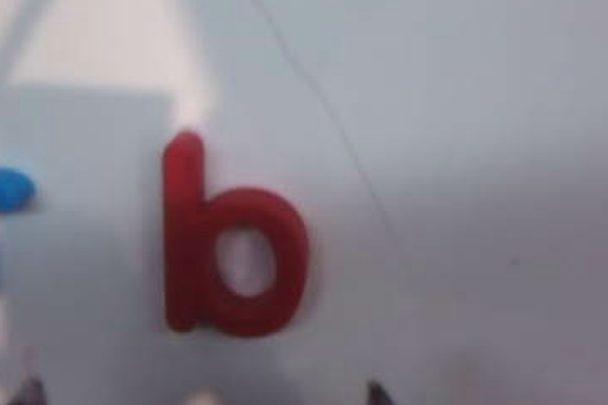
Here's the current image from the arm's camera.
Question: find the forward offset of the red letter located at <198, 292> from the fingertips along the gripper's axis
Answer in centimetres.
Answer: 2.8

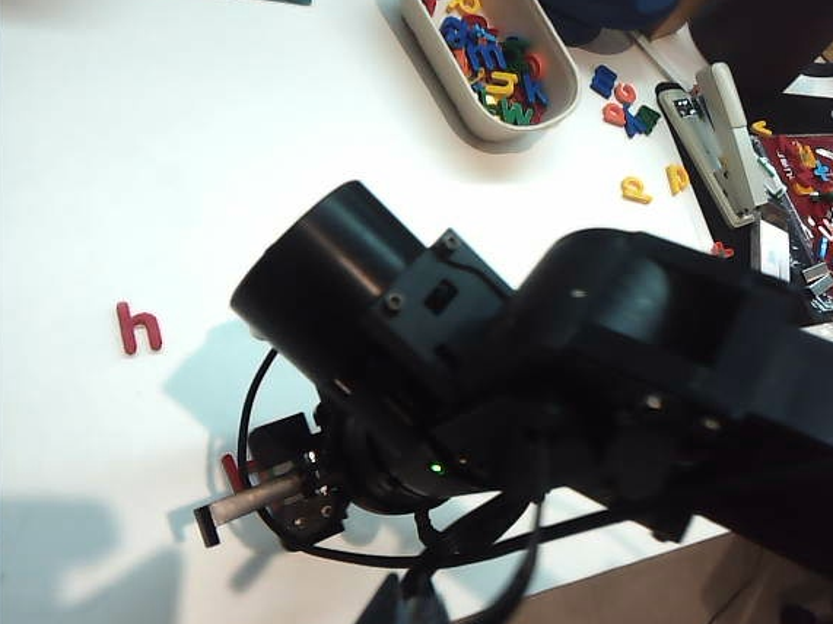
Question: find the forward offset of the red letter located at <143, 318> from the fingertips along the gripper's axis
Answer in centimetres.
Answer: 28.6

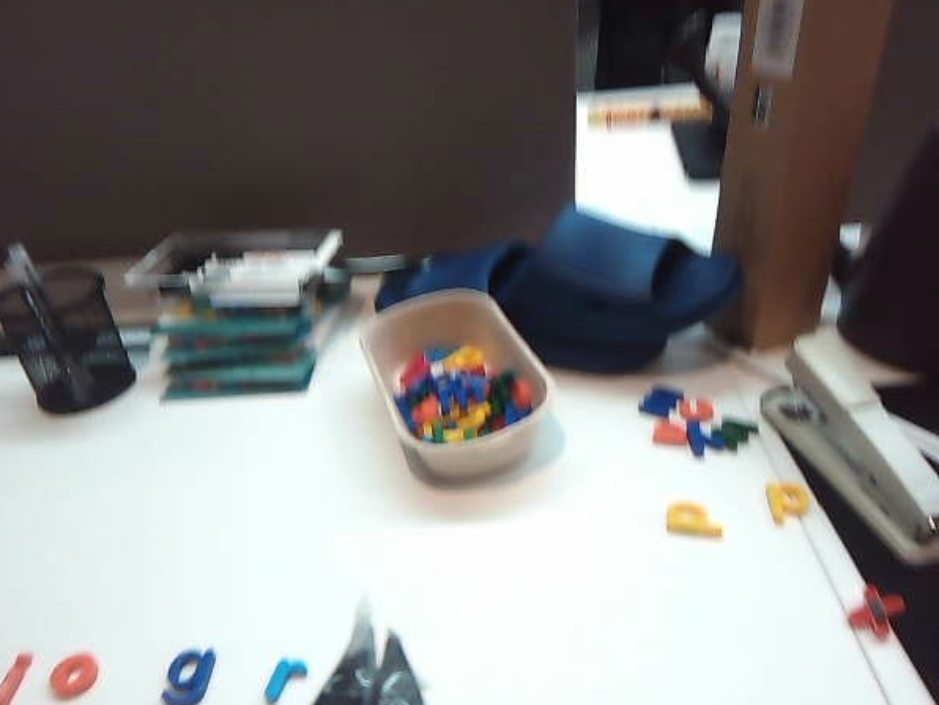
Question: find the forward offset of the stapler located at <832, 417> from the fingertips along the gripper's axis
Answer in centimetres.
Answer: 31.7

